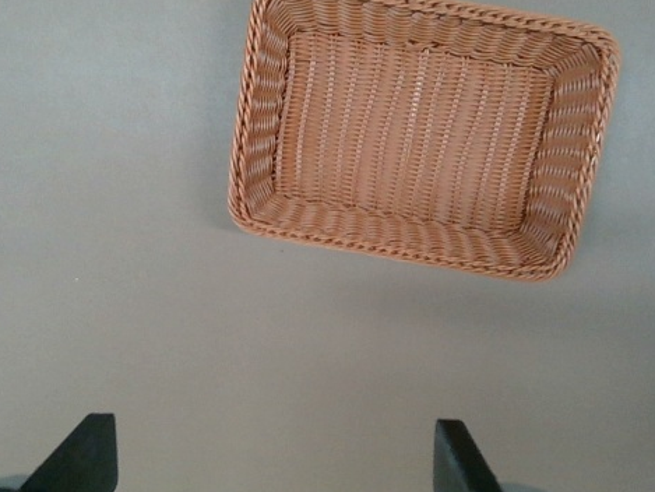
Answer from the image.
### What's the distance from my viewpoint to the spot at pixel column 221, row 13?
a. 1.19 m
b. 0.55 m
b

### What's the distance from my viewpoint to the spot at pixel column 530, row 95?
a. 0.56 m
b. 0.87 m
a

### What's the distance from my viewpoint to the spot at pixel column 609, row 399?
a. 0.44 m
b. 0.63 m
b

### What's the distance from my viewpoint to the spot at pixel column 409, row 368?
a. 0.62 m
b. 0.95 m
a

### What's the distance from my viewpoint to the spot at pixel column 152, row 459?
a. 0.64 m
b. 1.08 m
a

